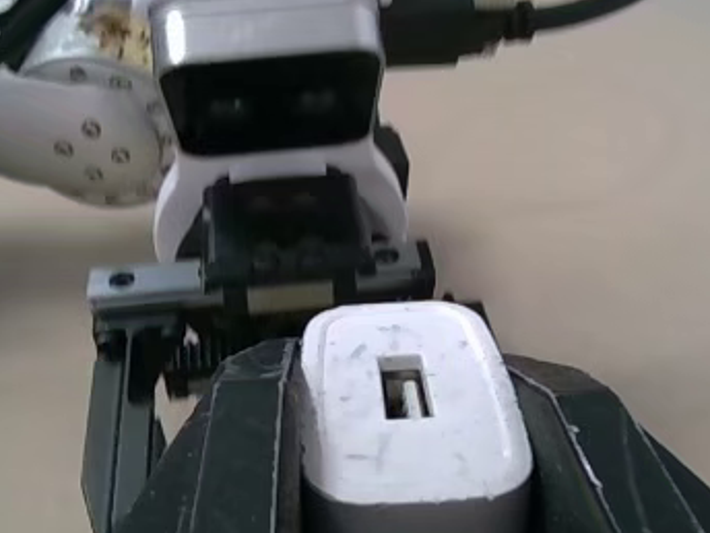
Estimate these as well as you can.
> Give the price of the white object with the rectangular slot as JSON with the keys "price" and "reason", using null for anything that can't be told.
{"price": null, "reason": "The price can't be told from a photo."}
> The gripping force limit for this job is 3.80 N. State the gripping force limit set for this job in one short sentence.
The gripping force limit is 3.80 N.
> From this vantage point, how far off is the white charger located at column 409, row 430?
78 mm.
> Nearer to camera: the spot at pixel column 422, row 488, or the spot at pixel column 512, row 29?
The spot at pixel column 422, row 488 is closer to the camera.
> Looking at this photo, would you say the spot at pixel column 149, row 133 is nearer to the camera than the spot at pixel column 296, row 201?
no
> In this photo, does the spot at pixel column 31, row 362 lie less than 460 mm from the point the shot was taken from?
yes
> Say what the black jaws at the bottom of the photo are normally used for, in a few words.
Gripping and holding objects
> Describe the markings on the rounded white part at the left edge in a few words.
Small, dark-ringed round spots
